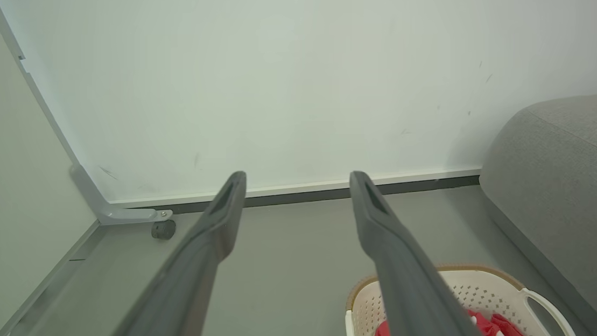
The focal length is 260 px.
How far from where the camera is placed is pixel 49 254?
21.78 inches

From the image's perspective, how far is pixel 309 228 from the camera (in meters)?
0.747

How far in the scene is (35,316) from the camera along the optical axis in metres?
0.540

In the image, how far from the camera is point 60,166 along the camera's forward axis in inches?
23.21

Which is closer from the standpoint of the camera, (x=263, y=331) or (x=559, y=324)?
(x=559, y=324)

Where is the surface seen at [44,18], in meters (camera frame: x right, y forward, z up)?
(-0.536, 0.520, 0.317)

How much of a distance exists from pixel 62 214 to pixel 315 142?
2.104 ft

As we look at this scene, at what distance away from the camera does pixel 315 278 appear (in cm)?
61.4

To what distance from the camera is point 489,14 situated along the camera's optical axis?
0.573 meters

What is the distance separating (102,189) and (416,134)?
0.915 m

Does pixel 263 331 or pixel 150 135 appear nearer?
pixel 263 331

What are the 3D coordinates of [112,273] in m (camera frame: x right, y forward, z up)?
(-0.475, 0.647, -0.270)

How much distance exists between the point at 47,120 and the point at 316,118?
0.625 metres

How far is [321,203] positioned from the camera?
82.8 cm

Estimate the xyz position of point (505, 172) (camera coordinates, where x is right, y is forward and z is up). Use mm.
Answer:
(462, 574, -10)

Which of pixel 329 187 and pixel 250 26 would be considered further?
pixel 329 187

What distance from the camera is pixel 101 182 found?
739 mm

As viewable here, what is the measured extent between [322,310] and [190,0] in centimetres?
70.3

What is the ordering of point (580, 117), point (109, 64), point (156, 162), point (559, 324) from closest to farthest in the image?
point (559, 324)
point (580, 117)
point (109, 64)
point (156, 162)

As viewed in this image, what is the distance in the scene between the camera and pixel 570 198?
17.16 inches

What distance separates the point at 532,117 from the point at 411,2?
351mm

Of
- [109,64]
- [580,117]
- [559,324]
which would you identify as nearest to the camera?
[559,324]

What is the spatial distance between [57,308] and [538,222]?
41.44 inches
